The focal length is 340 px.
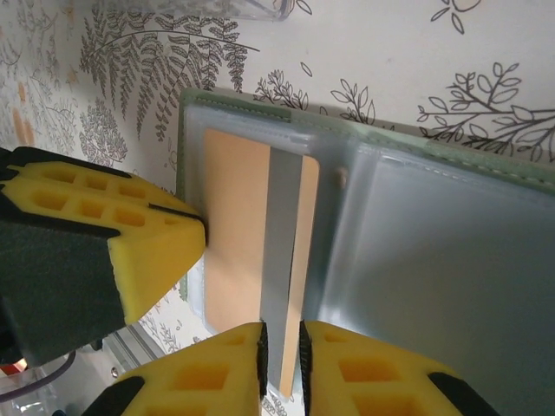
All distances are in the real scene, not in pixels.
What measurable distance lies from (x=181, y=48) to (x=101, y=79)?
87 millimetres

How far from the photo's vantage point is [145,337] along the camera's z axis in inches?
9.42

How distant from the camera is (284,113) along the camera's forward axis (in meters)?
0.11

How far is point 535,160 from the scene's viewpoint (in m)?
0.07

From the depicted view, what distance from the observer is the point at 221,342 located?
7.7 cm

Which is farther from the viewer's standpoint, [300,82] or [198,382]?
[300,82]

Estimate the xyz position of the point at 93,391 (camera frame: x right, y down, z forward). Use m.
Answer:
(-0.208, 0.205, 0.373)

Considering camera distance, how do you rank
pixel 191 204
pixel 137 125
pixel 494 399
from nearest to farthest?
pixel 494 399 < pixel 191 204 < pixel 137 125

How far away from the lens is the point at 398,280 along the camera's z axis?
0.09m

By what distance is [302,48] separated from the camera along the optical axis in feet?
0.33

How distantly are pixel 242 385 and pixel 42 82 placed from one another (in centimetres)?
31.8

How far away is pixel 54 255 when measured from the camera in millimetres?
93

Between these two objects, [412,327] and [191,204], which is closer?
[412,327]

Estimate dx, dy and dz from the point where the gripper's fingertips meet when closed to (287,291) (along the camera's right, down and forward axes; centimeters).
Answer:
(0.1, -0.9, 1.5)

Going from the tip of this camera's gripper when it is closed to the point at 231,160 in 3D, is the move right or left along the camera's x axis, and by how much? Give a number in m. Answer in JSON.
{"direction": "left", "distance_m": 0.018}

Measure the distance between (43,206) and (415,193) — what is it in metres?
0.11

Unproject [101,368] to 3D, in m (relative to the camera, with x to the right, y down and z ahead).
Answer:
(-0.174, 0.157, 0.326)

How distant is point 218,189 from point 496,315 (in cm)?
9.3

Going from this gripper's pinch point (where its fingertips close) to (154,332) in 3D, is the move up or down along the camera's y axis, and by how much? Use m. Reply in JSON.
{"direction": "down", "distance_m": 0.047}

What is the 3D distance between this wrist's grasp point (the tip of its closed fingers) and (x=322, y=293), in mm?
19

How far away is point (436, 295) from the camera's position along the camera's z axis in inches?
3.31

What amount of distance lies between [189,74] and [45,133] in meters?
0.23

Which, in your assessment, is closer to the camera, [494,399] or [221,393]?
[221,393]

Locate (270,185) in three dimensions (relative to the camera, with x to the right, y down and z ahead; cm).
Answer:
(-0.3, -0.7, 10.6)

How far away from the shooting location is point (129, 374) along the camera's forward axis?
0.213 feet

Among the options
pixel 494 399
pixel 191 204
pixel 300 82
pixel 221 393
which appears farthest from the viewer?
pixel 191 204

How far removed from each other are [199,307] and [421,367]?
11.4 cm
